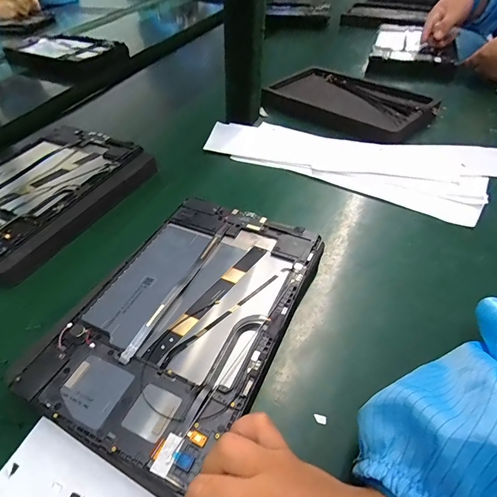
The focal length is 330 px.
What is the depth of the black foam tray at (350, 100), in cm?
53.3
